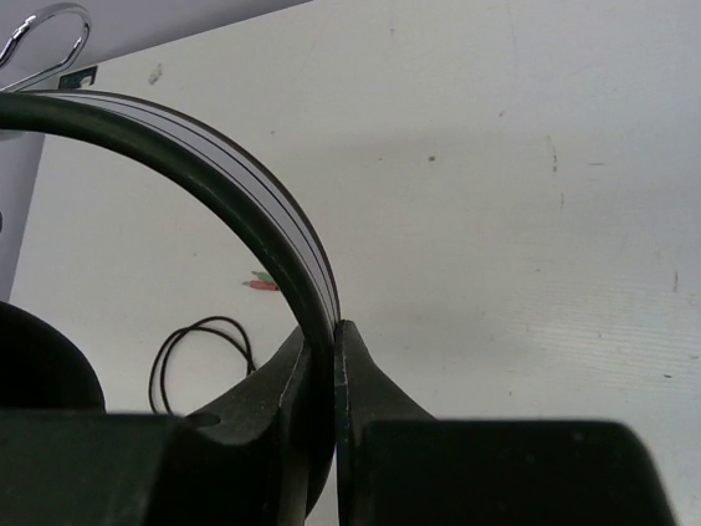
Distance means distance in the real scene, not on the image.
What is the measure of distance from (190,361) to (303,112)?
1.044 ft

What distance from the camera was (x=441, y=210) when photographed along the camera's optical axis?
18.04 inches

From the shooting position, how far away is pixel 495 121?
452mm

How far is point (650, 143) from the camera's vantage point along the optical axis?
38.5cm

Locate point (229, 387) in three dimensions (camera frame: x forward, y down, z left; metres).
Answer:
(0.531, 0.137, 0.134)

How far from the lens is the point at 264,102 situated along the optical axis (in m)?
0.600

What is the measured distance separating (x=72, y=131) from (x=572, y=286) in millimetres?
374

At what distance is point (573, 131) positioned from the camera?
1.365 ft

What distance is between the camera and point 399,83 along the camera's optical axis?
0.511 m

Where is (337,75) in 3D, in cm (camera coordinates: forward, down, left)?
(55.4, -21.1, 1.5)

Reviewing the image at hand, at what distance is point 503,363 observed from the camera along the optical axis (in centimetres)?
40.1

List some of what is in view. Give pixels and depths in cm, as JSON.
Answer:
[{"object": "black-and-white curved headband", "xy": [218, 159], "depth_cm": 11.8}]

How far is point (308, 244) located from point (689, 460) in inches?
13.53

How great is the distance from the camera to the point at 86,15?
68.2 cm

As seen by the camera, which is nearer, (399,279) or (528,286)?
(528,286)

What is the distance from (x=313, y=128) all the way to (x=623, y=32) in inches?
12.17

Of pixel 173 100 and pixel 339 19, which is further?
pixel 173 100
